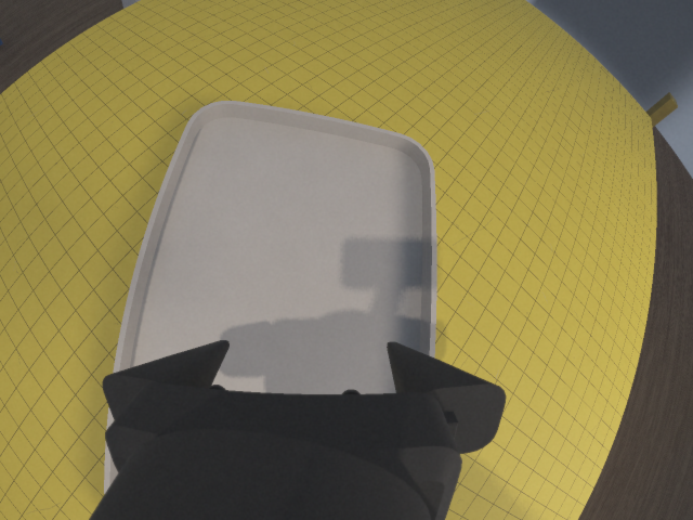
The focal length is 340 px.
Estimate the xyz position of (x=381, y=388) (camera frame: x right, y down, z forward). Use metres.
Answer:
(0.022, 0.081, 0.204)

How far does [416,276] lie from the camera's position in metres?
0.235

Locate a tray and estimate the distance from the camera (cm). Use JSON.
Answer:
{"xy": [286, 254], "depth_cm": 21.9}

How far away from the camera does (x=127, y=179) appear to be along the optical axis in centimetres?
21.3

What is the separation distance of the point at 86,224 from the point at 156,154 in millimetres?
75

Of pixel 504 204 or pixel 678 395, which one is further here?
pixel 678 395

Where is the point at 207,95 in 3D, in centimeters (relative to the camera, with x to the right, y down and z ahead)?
(-11.9, -14.0, 25.2)

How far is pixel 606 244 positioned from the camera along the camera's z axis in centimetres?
30.9

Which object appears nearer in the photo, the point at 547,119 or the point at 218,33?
the point at 218,33

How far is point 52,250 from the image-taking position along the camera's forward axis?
7.16 inches

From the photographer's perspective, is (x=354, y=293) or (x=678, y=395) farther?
(x=678, y=395)

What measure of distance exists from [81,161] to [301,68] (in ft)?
0.695

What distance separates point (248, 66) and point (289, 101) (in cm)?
6.1

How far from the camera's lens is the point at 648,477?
47.78 inches

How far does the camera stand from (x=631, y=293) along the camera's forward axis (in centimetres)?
29.8

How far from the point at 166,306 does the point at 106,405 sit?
3.06 inches

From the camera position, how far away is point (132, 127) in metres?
0.227

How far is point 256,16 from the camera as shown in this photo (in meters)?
0.302
